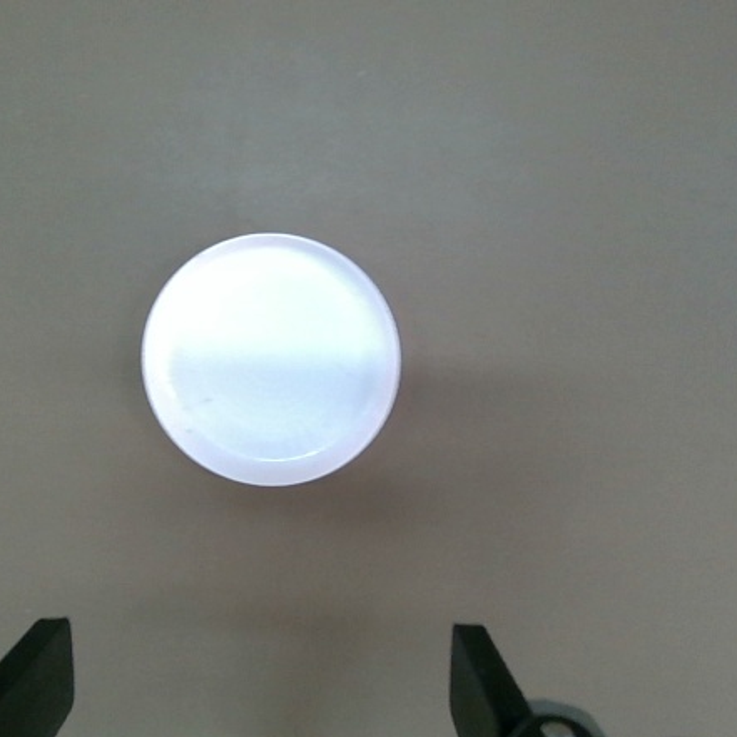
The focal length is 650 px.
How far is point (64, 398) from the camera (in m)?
0.495
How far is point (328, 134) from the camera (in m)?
0.450
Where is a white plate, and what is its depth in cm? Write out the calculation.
Pixel: (269, 338)
Edges: (142, 360), (398, 360)
Apparent size = 398 − 142 = 256 px
Actual size ≈ 18.6 cm
Depth = focal length × actual size ÷ apparent size = 650 × 18.6 ÷ 256 = 47.2 cm
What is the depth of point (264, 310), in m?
0.472
